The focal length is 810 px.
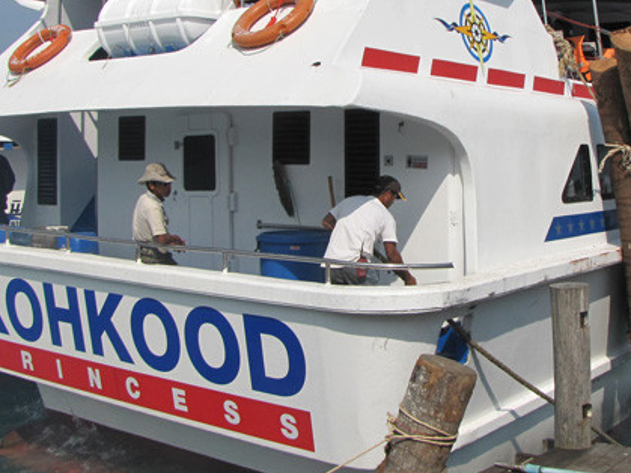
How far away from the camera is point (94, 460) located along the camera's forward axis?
22.5 ft

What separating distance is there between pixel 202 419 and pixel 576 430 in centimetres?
230

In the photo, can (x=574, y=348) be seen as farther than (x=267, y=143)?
No

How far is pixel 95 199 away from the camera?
25.3 feet

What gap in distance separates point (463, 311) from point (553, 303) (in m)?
0.54

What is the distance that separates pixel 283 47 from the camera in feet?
16.4

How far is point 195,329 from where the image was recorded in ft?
16.9

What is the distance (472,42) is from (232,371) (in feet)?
9.05

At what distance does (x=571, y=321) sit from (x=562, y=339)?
0.39ft

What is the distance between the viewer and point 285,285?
15.0ft

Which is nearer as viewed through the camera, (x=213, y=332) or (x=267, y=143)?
(x=213, y=332)

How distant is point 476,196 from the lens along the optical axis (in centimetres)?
506

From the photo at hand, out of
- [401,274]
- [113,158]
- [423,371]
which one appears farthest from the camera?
[113,158]

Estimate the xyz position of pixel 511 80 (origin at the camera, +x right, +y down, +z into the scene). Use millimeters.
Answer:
(1453, -1158, 5839)

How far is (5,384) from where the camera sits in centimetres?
980

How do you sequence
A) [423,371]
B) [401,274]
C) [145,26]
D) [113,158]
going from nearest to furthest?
1. [423,371]
2. [401,274]
3. [145,26]
4. [113,158]

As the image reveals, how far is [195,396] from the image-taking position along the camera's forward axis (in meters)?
5.26

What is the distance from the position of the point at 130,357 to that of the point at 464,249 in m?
2.35

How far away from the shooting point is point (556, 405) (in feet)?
15.5

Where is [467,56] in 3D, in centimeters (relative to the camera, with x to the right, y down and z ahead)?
(106, -125, 549)

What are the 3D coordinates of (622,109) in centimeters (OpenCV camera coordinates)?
(235, -97, 594)

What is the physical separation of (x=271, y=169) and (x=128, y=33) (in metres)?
1.42

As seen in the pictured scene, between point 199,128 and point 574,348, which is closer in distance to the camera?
point 574,348
